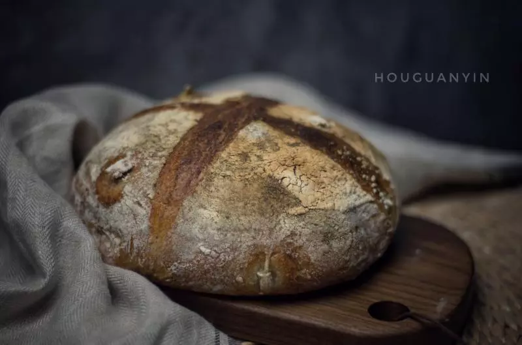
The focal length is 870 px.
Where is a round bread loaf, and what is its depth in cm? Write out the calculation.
Position in the image: (237, 196)
Opposite edges: (72, 186), (396, 209)
Apparent span = √((396 - 72)² + (209 - 186)²) = 325 px
Actual span ≈ 21.5 cm
Depth = focal length × actual span / apparent span = 870 × 21.5 / 325 = 57.6 cm
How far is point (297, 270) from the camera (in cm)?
56.4
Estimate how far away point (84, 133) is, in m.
0.708
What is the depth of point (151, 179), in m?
0.581
